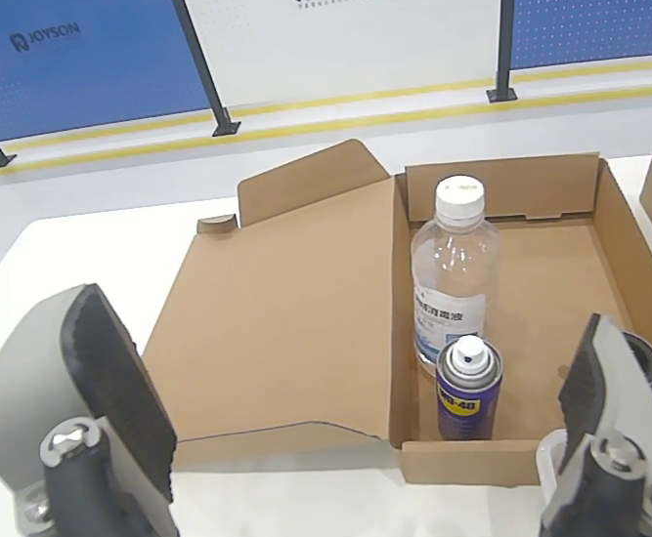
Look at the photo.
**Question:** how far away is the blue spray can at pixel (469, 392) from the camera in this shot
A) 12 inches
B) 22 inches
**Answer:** A)

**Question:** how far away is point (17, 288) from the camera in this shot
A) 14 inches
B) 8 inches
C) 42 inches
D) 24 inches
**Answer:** D)

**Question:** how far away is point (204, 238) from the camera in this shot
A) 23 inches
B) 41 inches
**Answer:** A)

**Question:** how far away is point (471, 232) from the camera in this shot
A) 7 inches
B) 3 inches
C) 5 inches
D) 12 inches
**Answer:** D)

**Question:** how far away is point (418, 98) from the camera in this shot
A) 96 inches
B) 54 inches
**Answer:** A)

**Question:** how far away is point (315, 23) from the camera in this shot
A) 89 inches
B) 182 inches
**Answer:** A)

